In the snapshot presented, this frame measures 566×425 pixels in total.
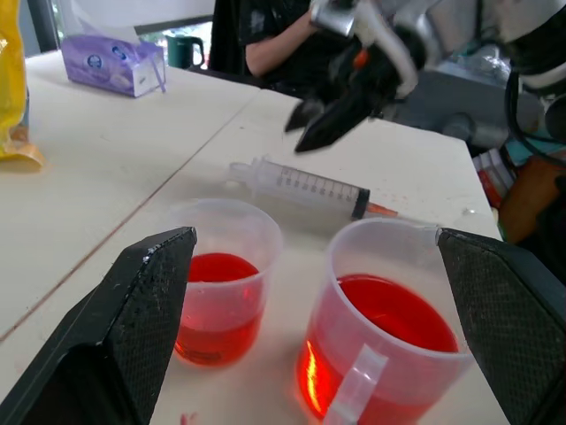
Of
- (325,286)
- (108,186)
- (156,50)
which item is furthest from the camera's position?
(156,50)

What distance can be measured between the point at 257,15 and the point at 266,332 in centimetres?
99.1

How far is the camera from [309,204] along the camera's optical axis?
0.389m

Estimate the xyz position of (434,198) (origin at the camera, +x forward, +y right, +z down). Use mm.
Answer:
(451, 197, -22)

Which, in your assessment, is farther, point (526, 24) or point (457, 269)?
point (526, 24)

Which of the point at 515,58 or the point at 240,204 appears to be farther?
the point at 515,58

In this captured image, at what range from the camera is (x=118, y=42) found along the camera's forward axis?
20.56 inches

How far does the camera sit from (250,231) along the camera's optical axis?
0.239 m

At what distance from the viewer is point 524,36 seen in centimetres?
26.8

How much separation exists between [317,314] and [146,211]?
22.2 centimetres

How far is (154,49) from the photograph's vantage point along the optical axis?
562mm

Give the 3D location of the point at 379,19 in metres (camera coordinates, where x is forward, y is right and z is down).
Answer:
(0.256, 0.072, -0.145)

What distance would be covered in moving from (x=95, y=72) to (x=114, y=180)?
0.851 ft

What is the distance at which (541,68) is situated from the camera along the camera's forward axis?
280 mm

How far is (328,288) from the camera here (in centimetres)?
17.2

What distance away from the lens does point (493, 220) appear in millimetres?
436

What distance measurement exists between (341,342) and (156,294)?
0.385 ft

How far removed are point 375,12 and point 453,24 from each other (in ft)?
0.194

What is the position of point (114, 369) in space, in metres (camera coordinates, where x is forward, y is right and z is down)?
(0.059, -0.028, 0.026)

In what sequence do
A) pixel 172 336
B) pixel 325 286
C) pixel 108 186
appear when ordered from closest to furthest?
pixel 172 336
pixel 325 286
pixel 108 186

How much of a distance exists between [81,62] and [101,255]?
38.6 cm

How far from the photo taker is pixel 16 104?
0.358 meters

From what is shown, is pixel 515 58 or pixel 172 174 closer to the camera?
pixel 515 58
